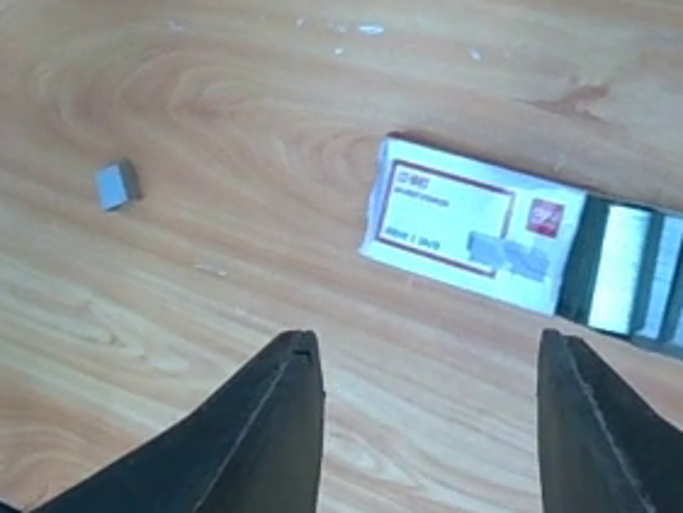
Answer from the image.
Of the spot at pixel <246, 480> and the spot at pixel <329, 42>, which lies nearer to the camera?
Answer: Measured from the camera, the closer of the spot at pixel <246, 480> and the spot at pixel <329, 42> is the spot at pixel <246, 480>.
Tell me: the spot at pixel <579, 300> or the spot at pixel <268, 173>, which is nearer the camera?
Answer: Between the spot at pixel <579, 300> and the spot at pixel <268, 173>, the one closer to the camera is the spot at pixel <579, 300>.
Give the depth of the spot at pixel <633, 32> relative to the camera.
Answer: The z-distance from the camera to the spot at pixel <633, 32> is 297 mm.
I need to know if the spot at pixel <543, 266> is closer than 200 mm to the camera. Answer yes or no.
Answer: No
What's the z-distance of the spot at pixel <441, 275> from the camera?
Answer: From the lens, the spot at pixel <441, 275> is about 318 mm away.
Roughly how far is the spot at pixel <268, 173> from the spot at pixel <246, 480> in the actual scene?
Answer: A string stretched from the spot at pixel <268, 173> to the spot at pixel <246, 480> would measure 272 mm.
